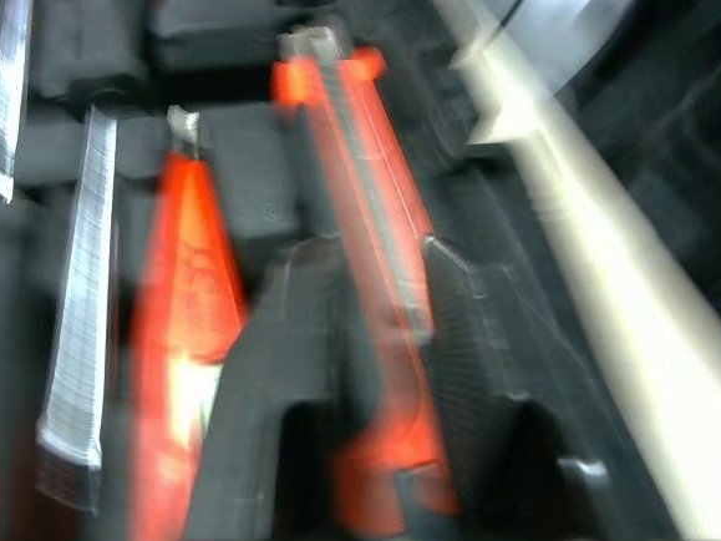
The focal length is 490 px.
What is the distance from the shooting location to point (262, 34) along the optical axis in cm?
14.0

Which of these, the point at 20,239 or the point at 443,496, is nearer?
the point at 443,496

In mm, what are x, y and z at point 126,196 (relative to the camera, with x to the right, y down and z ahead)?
(-51, -16, 105)

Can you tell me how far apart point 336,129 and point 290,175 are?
0.057 ft

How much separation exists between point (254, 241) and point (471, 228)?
50mm

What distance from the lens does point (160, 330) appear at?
0.296 feet

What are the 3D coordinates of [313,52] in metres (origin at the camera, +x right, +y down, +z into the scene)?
(-0.013, -0.059, 0.133)

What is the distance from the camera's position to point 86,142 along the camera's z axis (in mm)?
115

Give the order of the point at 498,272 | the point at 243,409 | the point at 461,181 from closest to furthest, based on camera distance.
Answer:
the point at 243,409 < the point at 498,272 < the point at 461,181

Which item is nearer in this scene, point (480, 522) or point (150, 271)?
point (480, 522)

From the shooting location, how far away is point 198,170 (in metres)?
0.115

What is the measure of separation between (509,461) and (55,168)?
4.40 inches

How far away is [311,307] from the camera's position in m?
0.070

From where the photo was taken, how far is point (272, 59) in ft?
0.454

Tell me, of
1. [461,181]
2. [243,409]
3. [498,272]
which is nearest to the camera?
[243,409]

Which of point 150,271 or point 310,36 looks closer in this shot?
point 150,271

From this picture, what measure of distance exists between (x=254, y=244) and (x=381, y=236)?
0.089ft

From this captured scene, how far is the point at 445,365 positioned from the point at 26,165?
0.338 feet

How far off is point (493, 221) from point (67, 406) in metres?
0.098

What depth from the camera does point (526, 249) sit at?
118mm

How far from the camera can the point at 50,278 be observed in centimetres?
8.8

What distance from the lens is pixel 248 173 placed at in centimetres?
11.2

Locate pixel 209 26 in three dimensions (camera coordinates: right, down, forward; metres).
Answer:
(-0.043, -0.070, 0.139)
